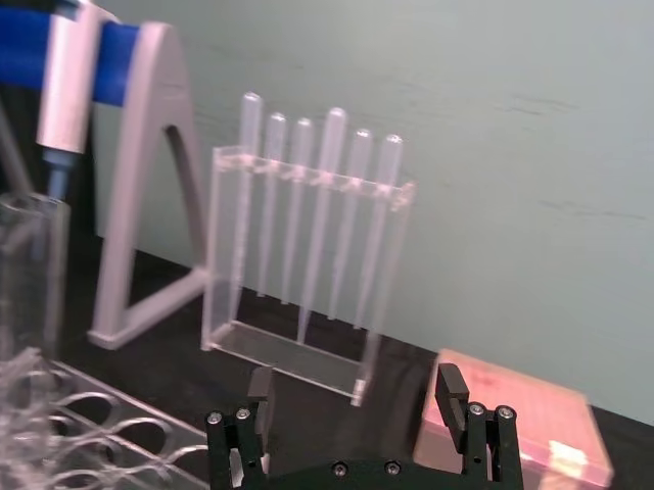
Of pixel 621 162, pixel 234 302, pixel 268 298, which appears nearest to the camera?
pixel 234 302

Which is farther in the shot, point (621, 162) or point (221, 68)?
point (221, 68)

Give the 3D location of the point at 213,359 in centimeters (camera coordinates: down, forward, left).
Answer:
(10.6, 37.3, 10.5)

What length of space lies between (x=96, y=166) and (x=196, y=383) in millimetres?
793

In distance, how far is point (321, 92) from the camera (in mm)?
701

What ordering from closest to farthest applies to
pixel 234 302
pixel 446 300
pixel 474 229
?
pixel 234 302 < pixel 474 229 < pixel 446 300

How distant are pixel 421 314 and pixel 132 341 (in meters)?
0.538

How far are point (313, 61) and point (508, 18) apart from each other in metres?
0.307

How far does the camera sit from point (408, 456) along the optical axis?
0.307 m

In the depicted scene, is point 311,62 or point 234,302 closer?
point 234,302

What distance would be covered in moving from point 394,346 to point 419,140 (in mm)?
382

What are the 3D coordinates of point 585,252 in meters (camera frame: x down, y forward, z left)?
(0.011, 0.631, -0.409)

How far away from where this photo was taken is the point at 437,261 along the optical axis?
0.723 meters

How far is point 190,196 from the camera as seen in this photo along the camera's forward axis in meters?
0.425

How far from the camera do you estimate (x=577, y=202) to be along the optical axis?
0.613 metres

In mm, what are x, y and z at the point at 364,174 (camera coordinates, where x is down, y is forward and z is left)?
(-55, 309, -29)

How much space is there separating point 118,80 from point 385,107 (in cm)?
44.2

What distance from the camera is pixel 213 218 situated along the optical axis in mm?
336

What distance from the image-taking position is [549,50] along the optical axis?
0.568 metres

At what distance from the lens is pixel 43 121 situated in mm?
324

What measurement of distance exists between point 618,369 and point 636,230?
0.248m

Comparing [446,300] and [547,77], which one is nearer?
[547,77]

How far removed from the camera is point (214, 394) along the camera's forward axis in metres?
0.335
